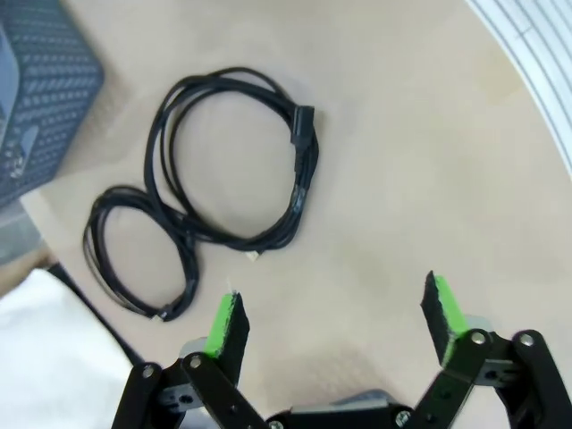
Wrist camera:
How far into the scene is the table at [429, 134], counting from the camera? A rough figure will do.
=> 25 cm
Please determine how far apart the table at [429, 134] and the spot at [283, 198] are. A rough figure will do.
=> 14 cm
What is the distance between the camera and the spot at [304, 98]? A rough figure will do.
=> 27 cm
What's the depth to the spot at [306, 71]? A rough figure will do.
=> 26 cm
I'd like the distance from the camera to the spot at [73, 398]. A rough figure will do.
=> 34 cm
